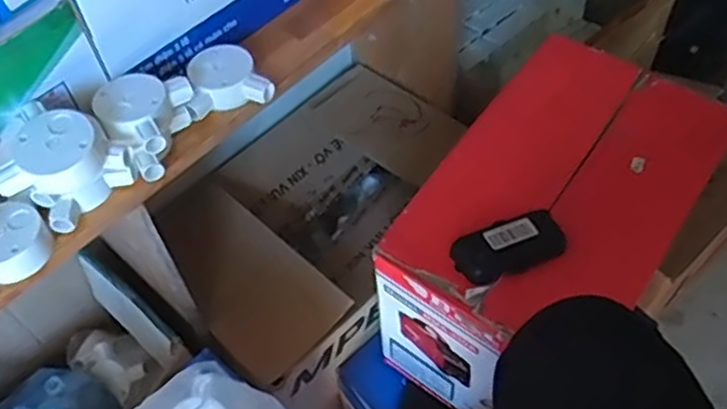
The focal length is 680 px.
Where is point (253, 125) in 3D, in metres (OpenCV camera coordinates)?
(-0.166, -0.119, 1.022)

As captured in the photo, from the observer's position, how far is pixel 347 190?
3.453ft

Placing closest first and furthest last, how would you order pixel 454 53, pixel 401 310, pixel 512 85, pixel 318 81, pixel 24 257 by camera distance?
pixel 24 257 < pixel 401 310 < pixel 512 85 < pixel 454 53 < pixel 318 81

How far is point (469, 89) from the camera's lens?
1.035m

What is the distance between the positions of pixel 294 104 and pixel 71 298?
0.431 m

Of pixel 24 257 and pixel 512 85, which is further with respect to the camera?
pixel 512 85

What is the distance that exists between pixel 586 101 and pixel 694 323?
0.689 metres

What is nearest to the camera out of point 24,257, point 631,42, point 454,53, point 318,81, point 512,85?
point 24,257

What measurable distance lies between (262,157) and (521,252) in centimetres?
50.0

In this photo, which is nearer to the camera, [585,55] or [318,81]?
[585,55]

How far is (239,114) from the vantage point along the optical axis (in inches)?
26.66

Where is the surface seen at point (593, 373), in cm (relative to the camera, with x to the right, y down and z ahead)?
(15.3, 11.3, 45.2)

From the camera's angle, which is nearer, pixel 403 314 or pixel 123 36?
pixel 123 36

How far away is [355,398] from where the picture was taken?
881mm

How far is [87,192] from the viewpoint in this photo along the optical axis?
60.4cm

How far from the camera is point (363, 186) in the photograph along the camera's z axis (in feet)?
3.447

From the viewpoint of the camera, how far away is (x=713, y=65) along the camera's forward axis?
1.409 metres

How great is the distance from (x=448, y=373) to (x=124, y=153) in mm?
420

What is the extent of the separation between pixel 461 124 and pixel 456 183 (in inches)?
11.81

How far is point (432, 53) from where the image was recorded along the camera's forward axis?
99.0 cm

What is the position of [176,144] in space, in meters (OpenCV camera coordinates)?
(-0.184, -0.060, 0.668)

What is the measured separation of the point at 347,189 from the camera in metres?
1.052

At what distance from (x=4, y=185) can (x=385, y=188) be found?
0.561m
